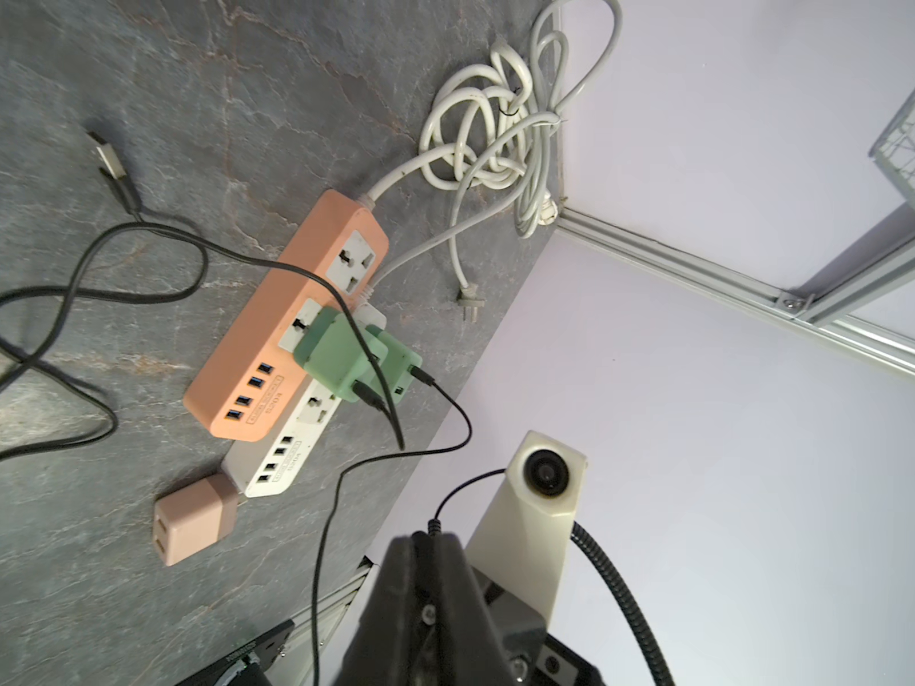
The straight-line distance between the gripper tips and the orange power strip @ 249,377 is 0.169 metres.
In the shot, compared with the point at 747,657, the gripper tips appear higher.
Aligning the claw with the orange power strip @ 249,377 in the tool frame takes 0.099 metres to the left and 0.035 metres down.
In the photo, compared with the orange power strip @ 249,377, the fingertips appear lower.
